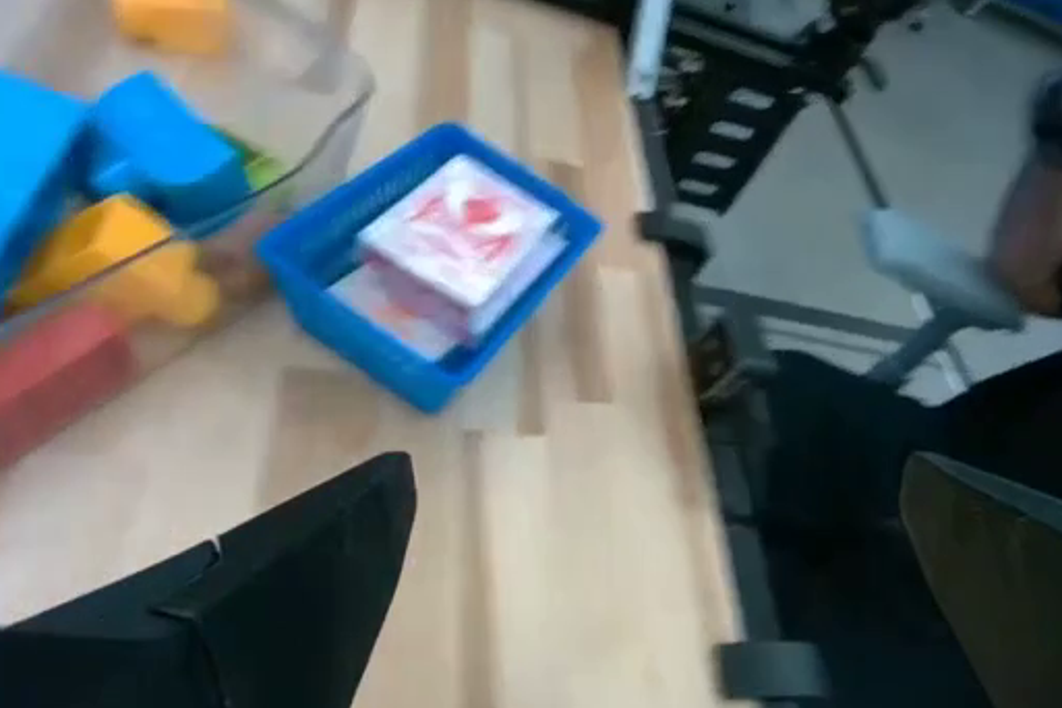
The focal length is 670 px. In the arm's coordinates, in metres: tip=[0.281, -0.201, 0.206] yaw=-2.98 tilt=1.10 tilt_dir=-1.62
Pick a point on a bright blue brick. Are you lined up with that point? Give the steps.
Bright blue brick: at (9, 127)
Spot straight below the gripper: below the image
Gap right in the image ≈ -0.222 m
Gap up in the image ≈ 0.201 m
Image right, in the arm's axes = (cos(yaw), sin(yaw)) = (cos(-2.98), sin(-2.98)) = (-0.987, -0.161)
Image up, in the arm's axes = (-sin(yaw), cos(yaw)) = (0.161, -0.987)
Move = gap right × image right + gap up × image up = -0.222 × (-0.987, -0.161) + 0.201 × (0.161, -0.987) = (0.251, -0.163) m
Target = tip + move = (0.281, -0.201) + (0.251, -0.163) = (0.532, -0.364) m
Length of the move = √(0.251² + (-0.163)²) = 0.299 m
Lined up (within 0.02 m)? 0.299 ≥ 0.02, so no
